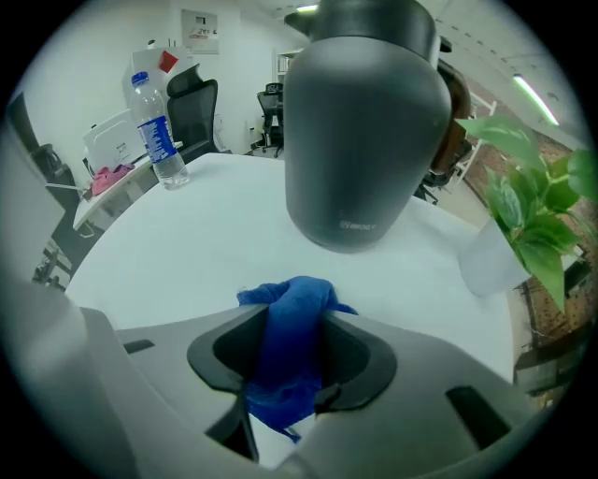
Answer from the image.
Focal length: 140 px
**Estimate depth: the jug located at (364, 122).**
~2.4 inches

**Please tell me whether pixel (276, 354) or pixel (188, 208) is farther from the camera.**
pixel (188, 208)

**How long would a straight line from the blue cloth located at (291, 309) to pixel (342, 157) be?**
~4.3 inches

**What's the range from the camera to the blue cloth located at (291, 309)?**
~3.8 inches

